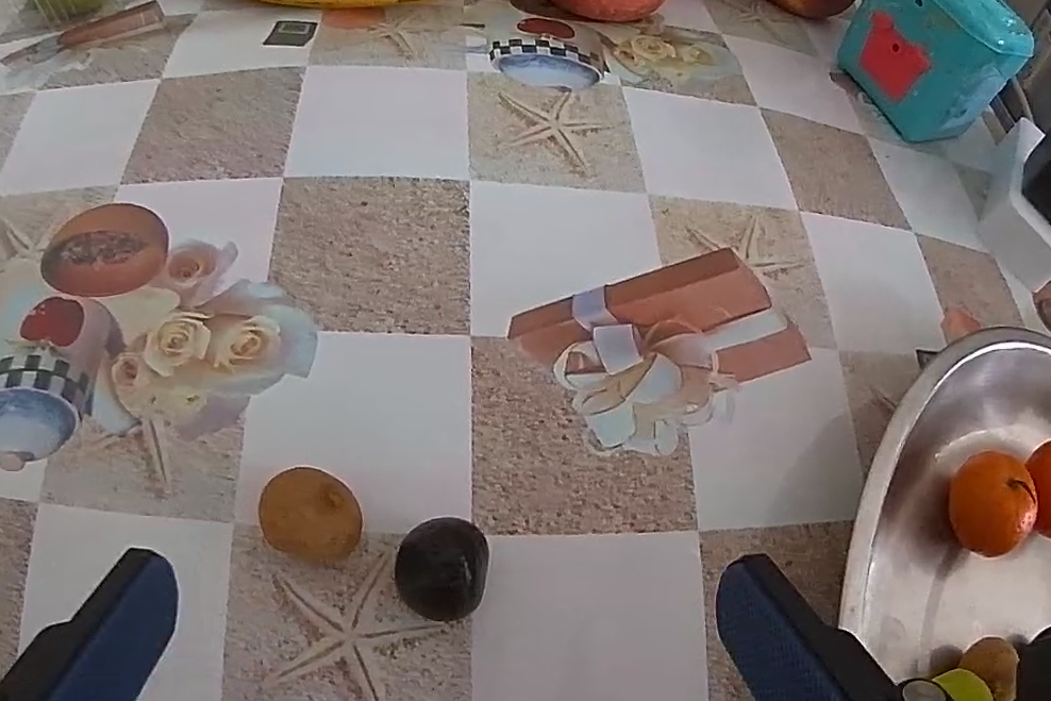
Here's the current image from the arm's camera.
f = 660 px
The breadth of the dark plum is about 23 mm.
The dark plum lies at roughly 153 mm from the camera.
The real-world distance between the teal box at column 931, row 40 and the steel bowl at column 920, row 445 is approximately 200 mm.
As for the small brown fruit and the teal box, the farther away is the teal box.
